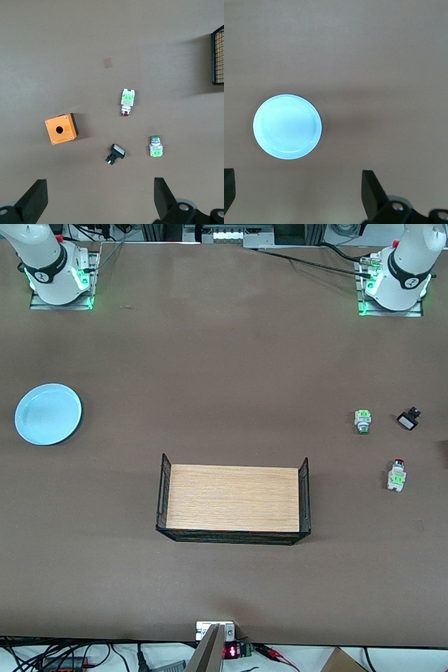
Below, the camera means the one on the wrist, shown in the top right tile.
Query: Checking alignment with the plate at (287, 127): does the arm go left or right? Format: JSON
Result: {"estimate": "left"}
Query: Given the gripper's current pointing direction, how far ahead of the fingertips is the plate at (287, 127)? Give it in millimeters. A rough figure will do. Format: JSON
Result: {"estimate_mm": 432}
